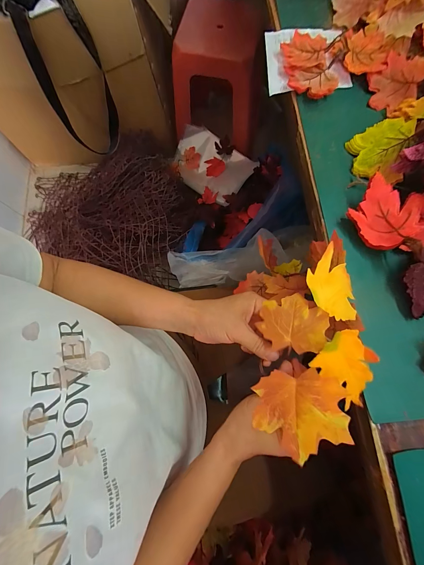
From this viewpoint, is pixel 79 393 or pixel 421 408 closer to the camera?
pixel 79 393

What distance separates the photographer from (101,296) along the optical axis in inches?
12.30

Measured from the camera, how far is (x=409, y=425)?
0.973ft

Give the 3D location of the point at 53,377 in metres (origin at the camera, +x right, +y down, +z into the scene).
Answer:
(-0.127, 0.076, 0.207)

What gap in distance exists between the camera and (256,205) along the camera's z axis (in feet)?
3.100

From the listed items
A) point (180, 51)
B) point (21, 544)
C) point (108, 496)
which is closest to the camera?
point (21, 544)

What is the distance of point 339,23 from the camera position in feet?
1.509

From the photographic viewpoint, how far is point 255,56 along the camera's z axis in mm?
826

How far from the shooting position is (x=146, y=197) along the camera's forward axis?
39.56 inches

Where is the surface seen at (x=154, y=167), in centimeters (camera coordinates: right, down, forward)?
(-23.3, -46.6, 103.5)

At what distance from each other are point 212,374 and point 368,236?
39.5cm

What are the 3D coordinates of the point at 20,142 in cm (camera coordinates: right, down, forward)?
(-81.8, -60.1, 110.3)

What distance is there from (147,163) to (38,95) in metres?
0.383

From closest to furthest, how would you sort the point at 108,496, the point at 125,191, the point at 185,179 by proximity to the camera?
the point at 108,496 < the point at 125,191 < the point at 185,179

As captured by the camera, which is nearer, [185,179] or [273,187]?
[273,187]

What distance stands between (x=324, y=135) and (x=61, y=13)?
0.726 m

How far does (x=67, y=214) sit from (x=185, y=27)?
81.5cm

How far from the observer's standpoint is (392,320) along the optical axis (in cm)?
34.0

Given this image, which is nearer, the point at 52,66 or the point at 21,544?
the point at 21,544

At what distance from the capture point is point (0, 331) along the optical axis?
18.9 cm

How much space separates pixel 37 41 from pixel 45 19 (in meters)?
0.065

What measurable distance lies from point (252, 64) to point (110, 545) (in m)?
1.164

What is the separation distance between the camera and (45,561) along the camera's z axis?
162 millimetres
